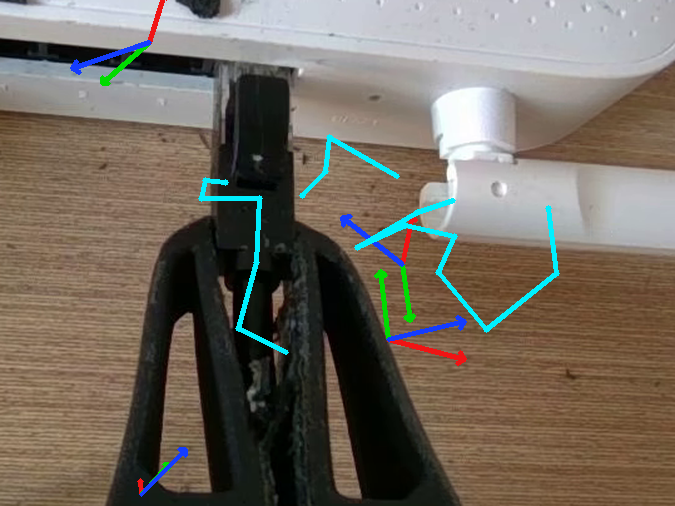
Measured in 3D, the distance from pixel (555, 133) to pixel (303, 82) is 5.3 cm.
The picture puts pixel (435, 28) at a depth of 13.2 cm.
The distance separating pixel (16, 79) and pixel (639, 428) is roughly 13.2 cm.
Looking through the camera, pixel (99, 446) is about 13.4 cm away.
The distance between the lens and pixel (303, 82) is 13.7 cm.
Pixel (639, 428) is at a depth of 16.7 cm.
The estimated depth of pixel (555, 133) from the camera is 16.3 cm.
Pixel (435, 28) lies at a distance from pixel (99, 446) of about 8.8 cm.
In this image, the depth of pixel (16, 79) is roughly 13.1 cm.
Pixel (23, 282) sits 13.8 cm from the camera.
